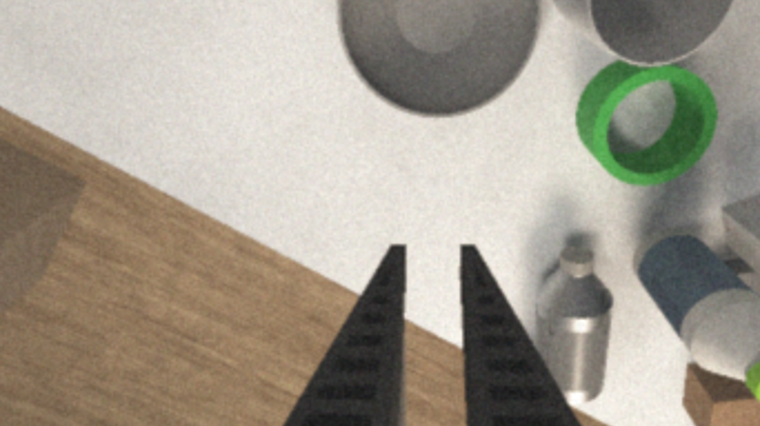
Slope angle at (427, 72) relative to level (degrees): 38 deg
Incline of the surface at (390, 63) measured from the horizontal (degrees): 42 deg
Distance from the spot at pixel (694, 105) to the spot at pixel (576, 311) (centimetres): 19.6 cm
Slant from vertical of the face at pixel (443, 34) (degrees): 90 deg
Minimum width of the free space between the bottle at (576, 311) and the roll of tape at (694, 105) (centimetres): 7.5 cm
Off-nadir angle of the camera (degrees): 27 deg
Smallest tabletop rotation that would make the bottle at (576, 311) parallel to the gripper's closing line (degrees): 87 deg
